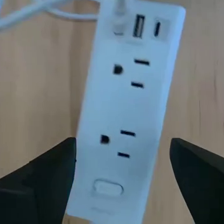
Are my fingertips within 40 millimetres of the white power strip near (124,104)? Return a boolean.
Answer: true
